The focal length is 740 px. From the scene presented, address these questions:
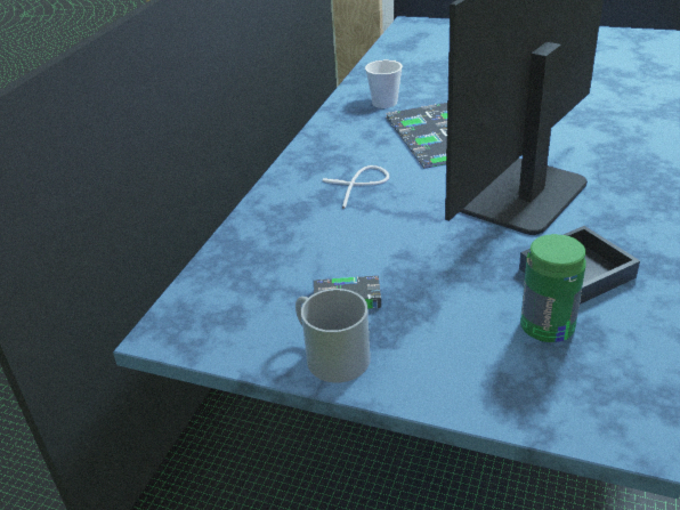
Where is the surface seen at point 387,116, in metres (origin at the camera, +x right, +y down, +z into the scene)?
(0.105, -0.307, 1.653)

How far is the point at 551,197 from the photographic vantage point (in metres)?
1.330

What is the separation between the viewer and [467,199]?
45.81 inches

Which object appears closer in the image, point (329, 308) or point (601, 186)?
point (329, 308)

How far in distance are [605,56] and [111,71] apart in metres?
1.204

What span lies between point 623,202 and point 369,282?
0.506m

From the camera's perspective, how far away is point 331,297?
3.387 feet

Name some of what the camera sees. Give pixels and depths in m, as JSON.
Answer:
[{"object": "cup", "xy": [383, 82], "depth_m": 1.649}, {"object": "mug", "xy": [339, 346], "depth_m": 0.971}, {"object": "jar", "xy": [552, 288], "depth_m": 0.984}]

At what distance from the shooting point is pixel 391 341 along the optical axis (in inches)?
42.09

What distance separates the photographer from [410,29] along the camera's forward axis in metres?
2.102

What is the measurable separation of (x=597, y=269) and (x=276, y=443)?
897 mm

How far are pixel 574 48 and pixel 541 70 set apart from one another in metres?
0.187

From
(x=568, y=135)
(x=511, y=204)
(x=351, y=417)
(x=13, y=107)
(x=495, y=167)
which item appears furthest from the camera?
(x=568, y=135)

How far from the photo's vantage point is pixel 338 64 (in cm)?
266.7

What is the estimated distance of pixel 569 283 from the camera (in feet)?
3.214

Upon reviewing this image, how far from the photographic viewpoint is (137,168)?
4.735ft

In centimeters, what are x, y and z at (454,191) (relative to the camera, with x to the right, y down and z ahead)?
(17.2, -9.6, 111.8)

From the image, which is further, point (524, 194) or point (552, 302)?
point (524, 194)
